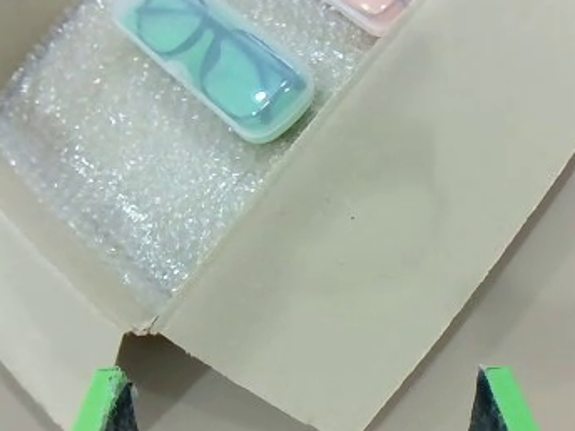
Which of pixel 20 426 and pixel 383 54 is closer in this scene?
pixel 383 54

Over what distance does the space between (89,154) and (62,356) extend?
153 millimetres

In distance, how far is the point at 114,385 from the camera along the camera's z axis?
0.13m

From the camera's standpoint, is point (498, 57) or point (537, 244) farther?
point (537, 244)

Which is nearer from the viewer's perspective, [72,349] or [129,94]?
[72,349]

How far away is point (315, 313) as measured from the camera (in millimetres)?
297

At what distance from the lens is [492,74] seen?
29.9 cm

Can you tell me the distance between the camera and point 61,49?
43.0 centimetres

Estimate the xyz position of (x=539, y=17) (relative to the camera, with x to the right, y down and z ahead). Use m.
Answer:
(0.137, -0.111, 0.301)

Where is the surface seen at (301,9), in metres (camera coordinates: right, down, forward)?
(0.008, -0.140, 0.394)

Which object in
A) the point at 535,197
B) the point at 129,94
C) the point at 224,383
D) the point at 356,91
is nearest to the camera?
the point at 356,91

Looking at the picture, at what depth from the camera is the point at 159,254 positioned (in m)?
0.37

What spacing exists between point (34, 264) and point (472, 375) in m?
0.25

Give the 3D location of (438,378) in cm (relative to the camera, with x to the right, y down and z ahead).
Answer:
(8.8, 9.6, 33.7)

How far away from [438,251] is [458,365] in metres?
0.08

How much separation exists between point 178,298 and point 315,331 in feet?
0.23

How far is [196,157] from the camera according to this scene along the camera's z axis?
387 mm

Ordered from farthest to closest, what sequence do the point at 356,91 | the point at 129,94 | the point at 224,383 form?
the point at 129,94, the point at 224,383, the point at 356,91

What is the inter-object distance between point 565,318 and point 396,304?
4.31 inches

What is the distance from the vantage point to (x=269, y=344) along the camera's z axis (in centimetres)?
29.4

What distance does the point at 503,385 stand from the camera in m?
0.13

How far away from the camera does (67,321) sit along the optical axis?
29.4 centimetres

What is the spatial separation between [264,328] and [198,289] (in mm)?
39
